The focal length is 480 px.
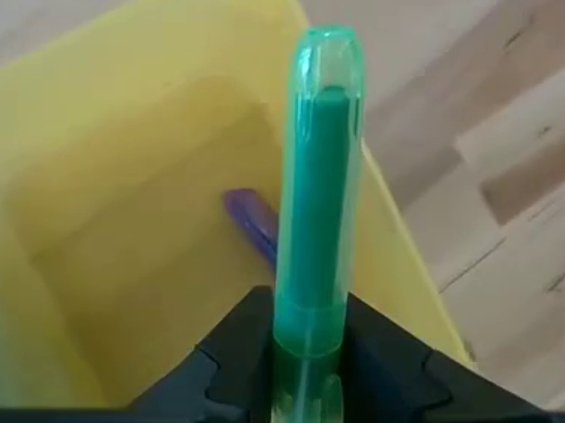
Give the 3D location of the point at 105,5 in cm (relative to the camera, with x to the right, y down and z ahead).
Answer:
(-6.9, -8.0, 18.7)

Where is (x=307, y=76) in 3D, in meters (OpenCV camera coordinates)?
(0.003, -0.019, 0.068)

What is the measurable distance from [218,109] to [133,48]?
4.0 centimetres

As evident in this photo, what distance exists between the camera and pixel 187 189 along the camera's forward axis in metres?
0.195

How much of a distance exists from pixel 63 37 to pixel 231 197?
89mm

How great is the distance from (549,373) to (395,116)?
141 millimetres

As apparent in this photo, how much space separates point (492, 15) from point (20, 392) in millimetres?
252

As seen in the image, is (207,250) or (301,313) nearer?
(301,313)

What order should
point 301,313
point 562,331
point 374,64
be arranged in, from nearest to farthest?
1. point 301,313
2. point 374,64
3. point 562,331

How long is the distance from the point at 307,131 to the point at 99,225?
0.473 ft

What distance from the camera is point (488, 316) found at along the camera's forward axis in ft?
0.726

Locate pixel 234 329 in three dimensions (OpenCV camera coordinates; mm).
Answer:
(-8, 20, 80)

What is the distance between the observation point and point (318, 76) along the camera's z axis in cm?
6.7

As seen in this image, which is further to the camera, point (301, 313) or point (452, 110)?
point (452, 110)

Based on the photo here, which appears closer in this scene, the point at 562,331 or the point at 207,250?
the point at 207,250

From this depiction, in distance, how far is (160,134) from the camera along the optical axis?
0.192 metres

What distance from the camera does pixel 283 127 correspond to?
20.0cm

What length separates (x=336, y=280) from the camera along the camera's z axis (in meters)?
0.076

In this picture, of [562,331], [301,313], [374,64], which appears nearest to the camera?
[301,313]

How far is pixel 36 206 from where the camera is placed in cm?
18.5

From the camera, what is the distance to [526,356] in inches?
8.89

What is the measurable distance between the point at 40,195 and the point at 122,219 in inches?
1.29

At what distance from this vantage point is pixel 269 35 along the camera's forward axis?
0.198 m
